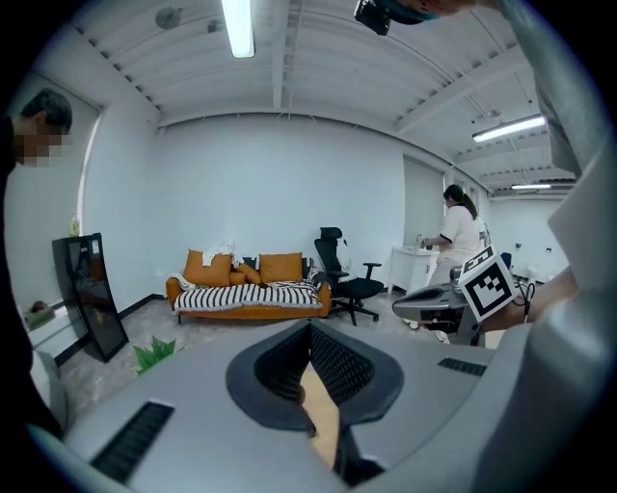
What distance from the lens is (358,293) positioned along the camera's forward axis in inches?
53.25

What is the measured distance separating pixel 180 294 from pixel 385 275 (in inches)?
112.80

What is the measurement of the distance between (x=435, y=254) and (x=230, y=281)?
287.9cm

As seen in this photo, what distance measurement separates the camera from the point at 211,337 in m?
1.169

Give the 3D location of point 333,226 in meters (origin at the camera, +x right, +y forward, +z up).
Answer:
(0.373, 2.010, 0.314)

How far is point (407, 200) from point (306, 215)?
1.838 m

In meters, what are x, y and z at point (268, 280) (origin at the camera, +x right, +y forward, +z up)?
(-0.454, 1.683, -0.380)

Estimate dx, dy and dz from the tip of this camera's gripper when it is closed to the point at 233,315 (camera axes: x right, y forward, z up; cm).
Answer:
(-72.4, 116.4, -60.2)

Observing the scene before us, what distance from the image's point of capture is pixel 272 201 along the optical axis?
1.832 m

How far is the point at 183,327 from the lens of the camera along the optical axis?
1.206m

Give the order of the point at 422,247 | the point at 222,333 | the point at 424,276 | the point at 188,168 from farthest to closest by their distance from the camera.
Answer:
the point at 422,247, the point at 424,276, the point at 188,168, the point at 222,333

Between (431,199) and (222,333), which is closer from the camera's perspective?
(222,333)

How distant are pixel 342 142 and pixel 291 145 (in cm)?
78.1

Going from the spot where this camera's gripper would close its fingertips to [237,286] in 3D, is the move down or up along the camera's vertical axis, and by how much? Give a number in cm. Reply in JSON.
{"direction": "down", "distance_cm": 36.6}

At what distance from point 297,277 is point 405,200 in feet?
7.322

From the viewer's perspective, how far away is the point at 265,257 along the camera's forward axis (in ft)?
5.883

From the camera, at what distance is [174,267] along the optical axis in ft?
5.535

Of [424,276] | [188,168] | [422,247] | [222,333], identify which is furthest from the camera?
[422,247]

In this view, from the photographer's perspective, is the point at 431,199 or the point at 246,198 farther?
the point at 431,199

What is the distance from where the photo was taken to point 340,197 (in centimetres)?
198.0

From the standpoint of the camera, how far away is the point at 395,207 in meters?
2.153

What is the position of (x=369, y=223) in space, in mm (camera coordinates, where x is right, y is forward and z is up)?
(965, 2102, 385)

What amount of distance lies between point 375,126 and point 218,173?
8.131 feet

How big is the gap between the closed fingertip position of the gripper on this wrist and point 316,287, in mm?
1424

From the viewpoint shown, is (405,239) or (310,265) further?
(405,239)

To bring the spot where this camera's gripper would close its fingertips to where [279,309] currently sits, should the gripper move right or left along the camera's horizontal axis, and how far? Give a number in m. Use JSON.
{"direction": "left", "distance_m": 0.270}

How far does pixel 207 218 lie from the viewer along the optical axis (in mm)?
1706
